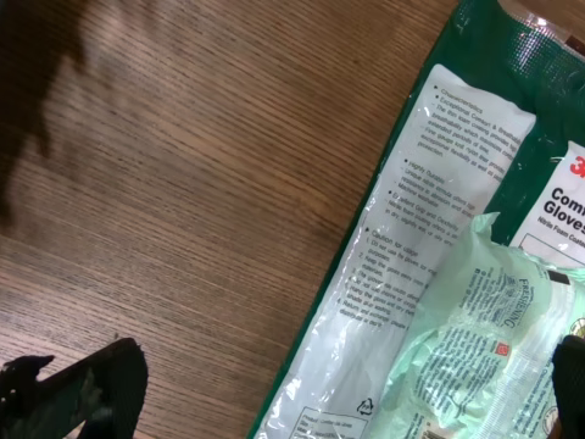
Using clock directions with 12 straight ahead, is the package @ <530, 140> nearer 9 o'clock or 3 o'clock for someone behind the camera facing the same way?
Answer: 3 o'clock.
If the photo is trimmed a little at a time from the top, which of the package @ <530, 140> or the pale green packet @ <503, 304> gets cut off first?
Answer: The package.
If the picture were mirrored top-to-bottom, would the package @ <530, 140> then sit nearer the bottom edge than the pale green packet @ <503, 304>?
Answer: Yes.
